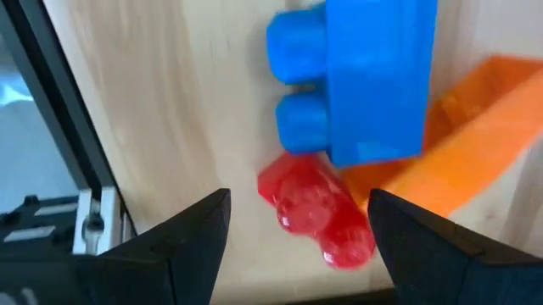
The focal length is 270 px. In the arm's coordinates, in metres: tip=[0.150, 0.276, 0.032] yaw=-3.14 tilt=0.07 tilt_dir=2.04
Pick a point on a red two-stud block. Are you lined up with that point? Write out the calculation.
Red two-stud block: at (319, 214)
Spot straight below the gripper: (298, 185)
Offset right in the image ≈ 0.009 m
Offset up in the image ≈ -0.012 m
Image right, in the arm's axes = (cos(yaw), sin(yaw)) = (cos(-3.14), sin(-3.14)) = (-1.000, -0.002)
Image up, in the arm's axes = (-sin(yaw), cos(yaw)) = (0.002, -1.000)
Move = offset right × image right + offset up × image up = 0.009 × (-1.000, -0.002) + (-0.012) × (0.002, -1.000) = (-0.009, 0.012) m
New position = tip + move = (0.150, 0.276) + (-0.009, 0.012) = (0.141, 0.288) m
Distance to move = √((-0.009)² + 0.012²) = 0.015 m
Lined up (within 0.02 m)? 0.015 < 0.02, so yes
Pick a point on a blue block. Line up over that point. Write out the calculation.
Blue block: at (349, 46)
Spot straight below the gripper: (298, 185)
Offset right in the image ≈ 0.015 m
Offset up in the image ≈ 0.057 m
Image right, in the arm's axes = (cos(yaw), sin(yaw)) = (cos(-3.14), sin(-3.14)) = (-1.000, -0.002)
Image up, in the arm's axes = (-sin(yaw), cos(yaw)) = (0.002, -1.000)
Move = offset right × image right + offset up × image up = 0.015 × (-1.000, -0.002) + 0.057 × (0.002, -1.000) = (-0.015, -0.057) m
New position = tip + move = (0.150, 0.276) + (-0.015, -0.057) = (0.135, 0.219) m
Distance to move = √((-0.015)² + (-0.057)²) = 0.059 m
Lined up before moving (within 0.02 m)? 0.059 ≥ 0.02, so no
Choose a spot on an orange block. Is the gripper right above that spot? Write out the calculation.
Orange block: at (485, 118)
Spot straight below the gripper: (298, 185)
Offset right in the image ≈ 0.079 m
Offset up in the image ≈ 0.029 m
Image right, in the arm's axes = (cos(yaw), sin(yaw)) = (cos(-3.14), sin(-3.14)) = (-1.000, -0.002)
Image up, in the arm's axes = (-sin(yaw), cos(yaw)) = (0.002, -1.000)
Move = offset right × image right + offset up × image up = 0.079 × (-1.000, -0.002) + 0.029 × (0.002, -1.000) = (-0.079, -0.029) m
New position = tip + move = (0.150, 0.276) + (-0.079, -0.029) = (0.071, 0.247) m
Distance to move = √((-0.079)² + (-0.029)²) = 0.084 m
Lined up (within 0.02 m)? 0.084 ≥ 0.02, so no
